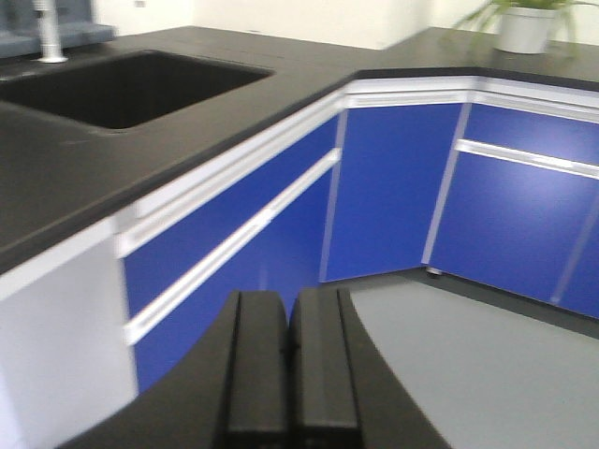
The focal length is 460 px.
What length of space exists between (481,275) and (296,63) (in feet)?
2.952

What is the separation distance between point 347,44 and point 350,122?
1.309 feet

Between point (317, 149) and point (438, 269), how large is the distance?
71.2cm

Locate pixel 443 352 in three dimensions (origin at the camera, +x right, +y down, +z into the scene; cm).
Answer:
(44.6, 42.7, 134.0)

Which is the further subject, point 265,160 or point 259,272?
point 259,272

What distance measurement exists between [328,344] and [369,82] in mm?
1155

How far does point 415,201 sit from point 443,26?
843 mm

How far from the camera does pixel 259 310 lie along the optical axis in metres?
0.106

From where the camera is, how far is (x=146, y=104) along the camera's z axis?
3.848 feet

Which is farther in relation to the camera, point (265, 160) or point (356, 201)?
point (356, 201)

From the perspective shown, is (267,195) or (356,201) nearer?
(267,195)

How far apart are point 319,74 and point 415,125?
0.344 m

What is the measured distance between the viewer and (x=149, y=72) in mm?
1165

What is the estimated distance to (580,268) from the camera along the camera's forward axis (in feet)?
4.455

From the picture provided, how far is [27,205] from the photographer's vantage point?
491mm

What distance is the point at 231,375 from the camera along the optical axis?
85 mm

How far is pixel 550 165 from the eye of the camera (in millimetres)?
1276

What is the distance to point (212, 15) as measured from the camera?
1555mm

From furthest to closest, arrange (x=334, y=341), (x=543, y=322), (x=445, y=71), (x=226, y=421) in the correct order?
(x=543, y=322) → (x=445, y=71) → (x=334, y=341) → (x=226, y=421)

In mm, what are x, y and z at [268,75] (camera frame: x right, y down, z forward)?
(-48, -303, 1090)

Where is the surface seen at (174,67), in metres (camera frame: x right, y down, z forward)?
(-0.284, -0.341, 1.160)

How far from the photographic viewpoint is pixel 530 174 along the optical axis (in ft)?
4.291

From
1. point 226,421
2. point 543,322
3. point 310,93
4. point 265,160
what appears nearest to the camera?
point 226,421
